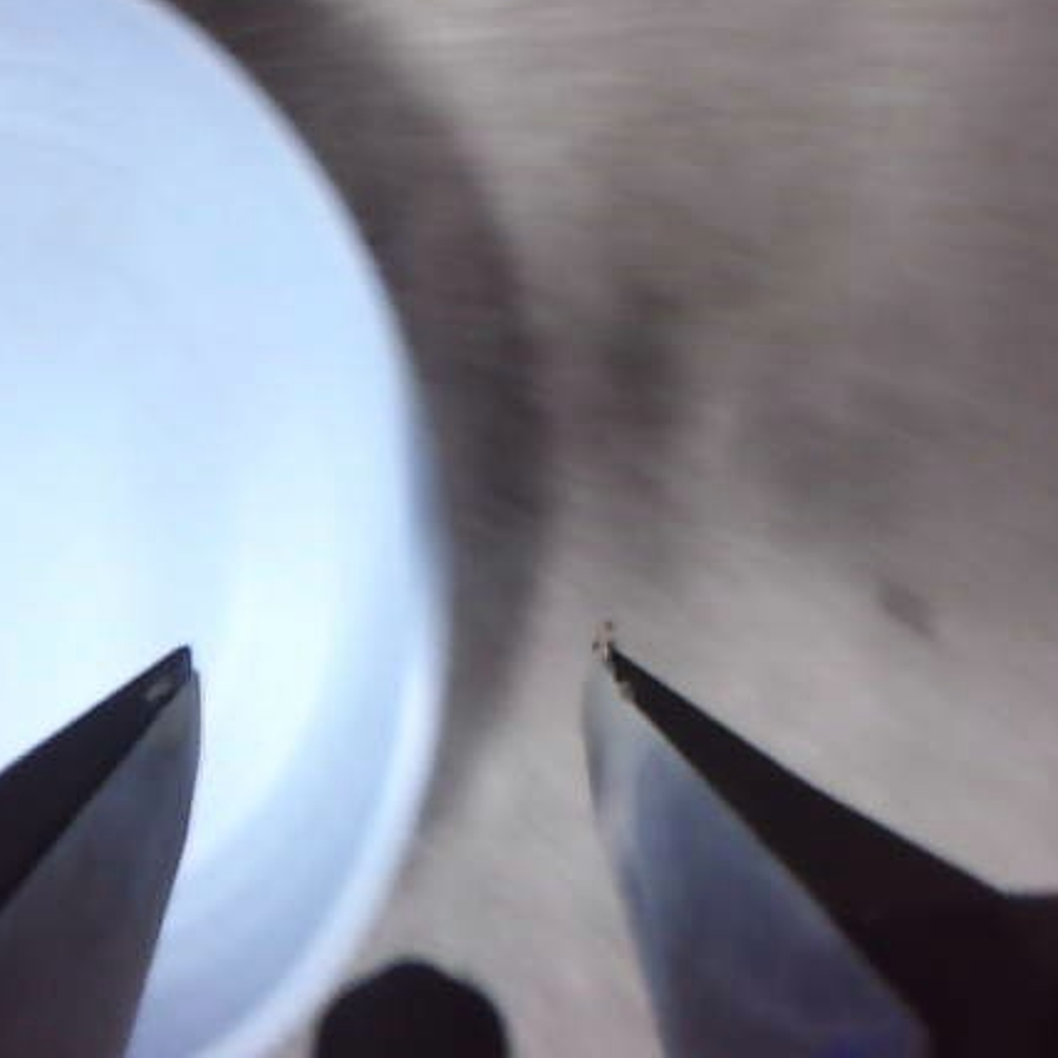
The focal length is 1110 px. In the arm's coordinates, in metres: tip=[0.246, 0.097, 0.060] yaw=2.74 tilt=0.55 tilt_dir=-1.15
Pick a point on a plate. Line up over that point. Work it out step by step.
Plate: pixel (3, 377)
Going straight down, the gripper lands at: (544, 649)
Error right in the image ≈ -0.102 m
Error up in the image ≈ 0.043 m
Image right, in the arm's axes = (cos(yaw), sin(yaw)) = (cos(2.74), sin(2.74)) = (-0.920, 0.391)
Image up, in the arm's axes = (-sin(yaw), cos(yaw)) = (-0.391, -0.920)
Move = error right × image right + error up × image up = -0.102 × (-0.920, 0.391) + 0.043 × (-0.391, -0.920) = (0.077, -0.079) m
Target = tip + move = (0.246, 0.097) + (0.077, -0.079) = (0.323, 0.018) m
Distance to move = √(0.077² + (-0.079)²) = 0.110 m
Lined up to begin with (within 0.02 m)? 0.110 ≥ 0.02, so no
